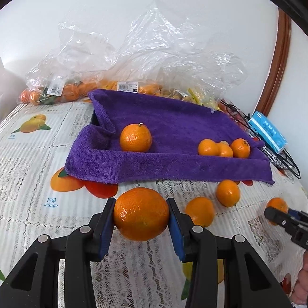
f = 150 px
Which has the lower depth value, the large orange at x=141, y=213 or the purple towel at x=167, y=133?

The large orange

Seen from the camera, which is farther off, the point at x=170, y=172 or the point at x=120, y=52?

The point at x=120, y=52

distance camera the point at x=76, y=235

2.3 inches

Estimate the camera's range to the point at x=234, y=134.

12.6 inches

Looking at this photo, is the point at x=188, y=105 or the point at x=70, y=184 farther from where the picture was taken?

The point at x=188, y=105

